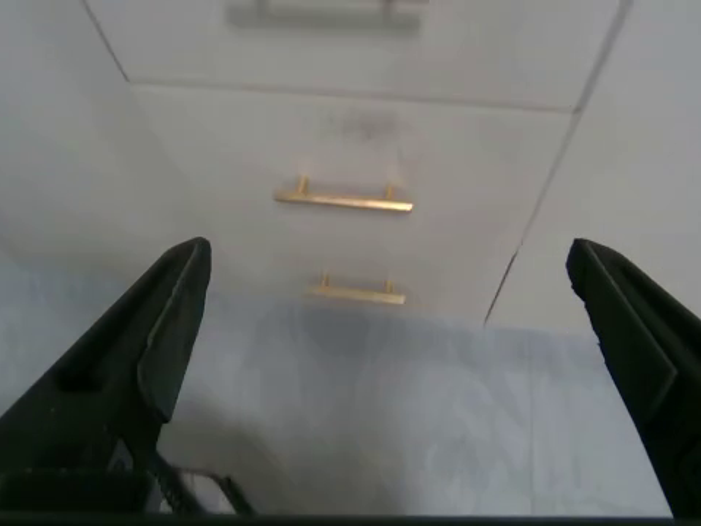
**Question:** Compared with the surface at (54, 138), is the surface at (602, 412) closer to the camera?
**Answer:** Nope

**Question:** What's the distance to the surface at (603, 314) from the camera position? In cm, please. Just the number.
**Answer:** 12

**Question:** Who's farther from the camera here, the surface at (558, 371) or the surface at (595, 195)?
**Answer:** surface at (558, 371)

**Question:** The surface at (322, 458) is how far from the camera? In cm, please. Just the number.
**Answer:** 74

